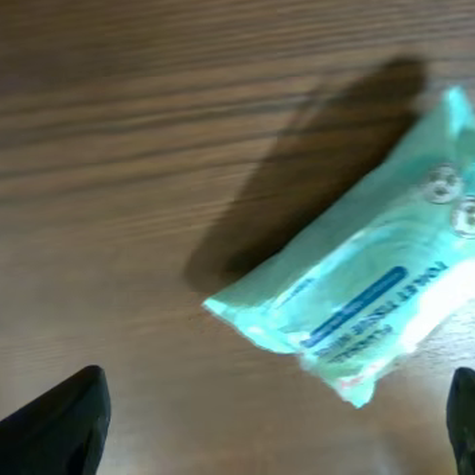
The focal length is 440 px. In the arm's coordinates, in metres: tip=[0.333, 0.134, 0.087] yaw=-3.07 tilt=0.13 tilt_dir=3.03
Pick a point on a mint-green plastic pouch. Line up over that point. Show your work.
Mint-green plastic pouch: at (421, 241)
Spot straight below the gripper: (243, 213)
Gap right in the picture ≈ 0.056 m
Gap up in the picture ≈ 0.007 m (measured in the arm's xy plane; from this camera angle, the point appears below the landing spot)
Picture right, in the arm's axes = (cos(yaw), sin(yaw)) = (cos(-3.07), sin(-3.07)) = (-0.997, -0.072)
Picture up, in the arm's axes = (-sin(yaw), cos(yaw)) = (0.072, -0.997)
Move = gap right × picture right + gap up × picture up = 0.056 × (-0.997, -0.072) + 0.007 × (0.072, -0.997) = (-0.055, -0.011) m
Goal = tip + move = (0.333, 0.134) + (-0.055, -0.011) = (0.278, 0.123) m
Distance to move = √((-0.055)² + (-0.011)²) = 0.056 m
Already lined up (within 0.02 m)? 0.056 ≥ 0.02, so no
